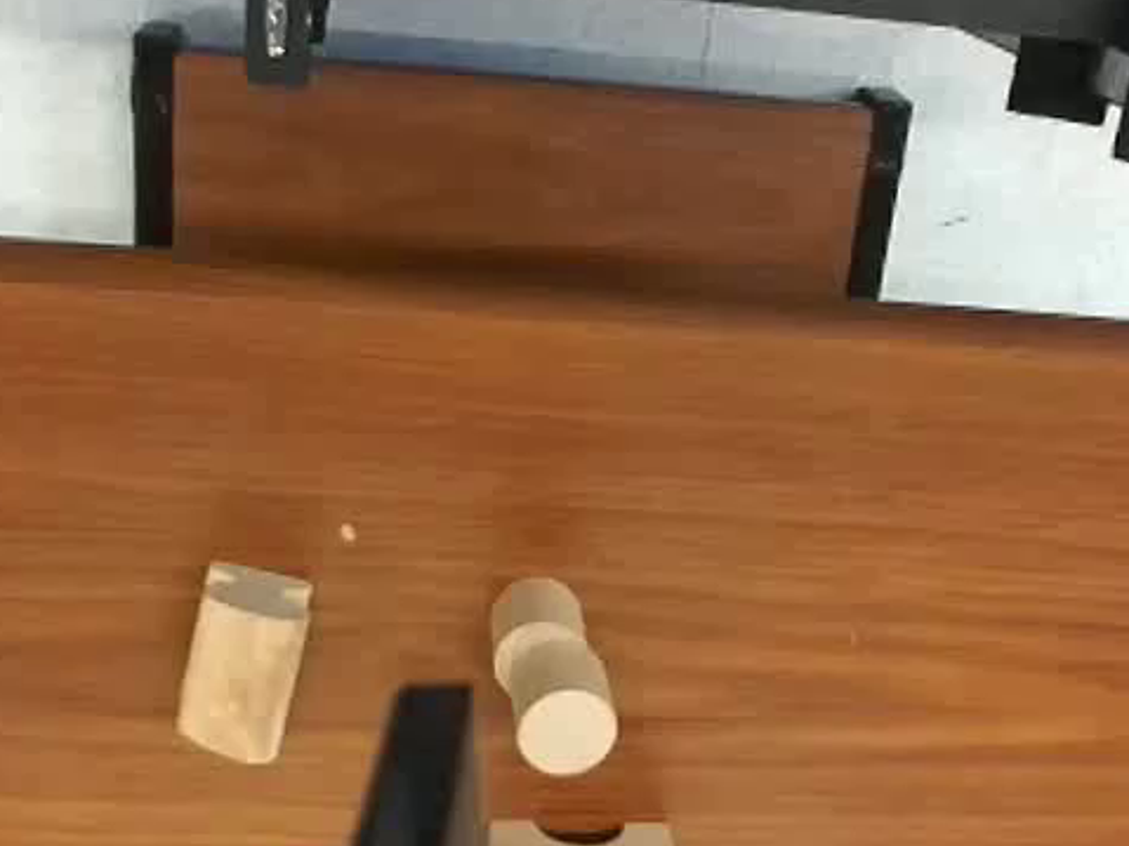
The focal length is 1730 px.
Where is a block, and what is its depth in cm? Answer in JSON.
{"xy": [248, 625], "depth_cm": 50.7}
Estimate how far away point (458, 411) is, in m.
0.52
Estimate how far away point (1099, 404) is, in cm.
54.2
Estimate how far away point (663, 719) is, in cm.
57.5
